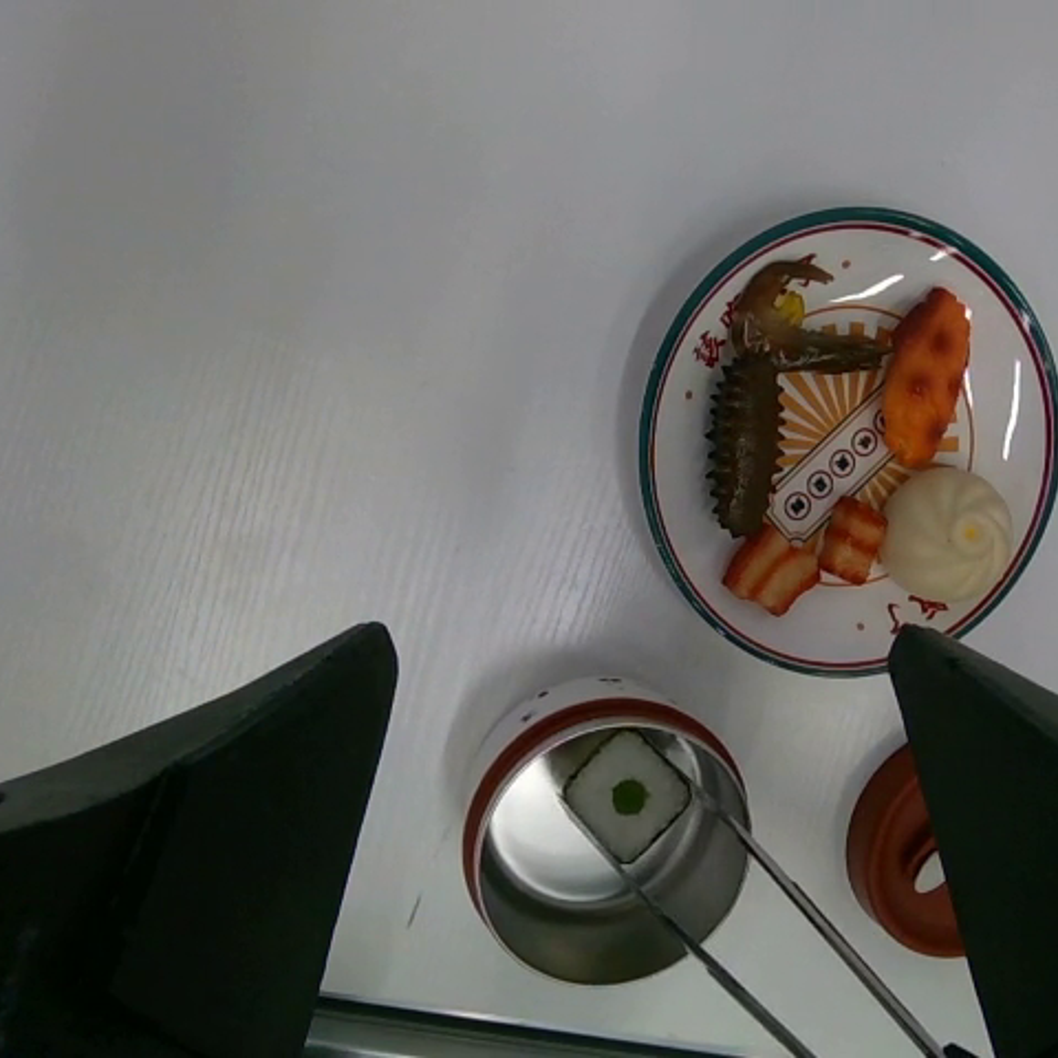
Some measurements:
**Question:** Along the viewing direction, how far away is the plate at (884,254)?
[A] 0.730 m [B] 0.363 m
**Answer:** B

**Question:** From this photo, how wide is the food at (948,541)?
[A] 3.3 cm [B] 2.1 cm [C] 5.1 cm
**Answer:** C

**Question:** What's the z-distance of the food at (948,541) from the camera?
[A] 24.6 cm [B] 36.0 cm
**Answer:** B

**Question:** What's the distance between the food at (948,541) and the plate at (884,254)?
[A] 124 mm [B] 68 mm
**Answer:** A

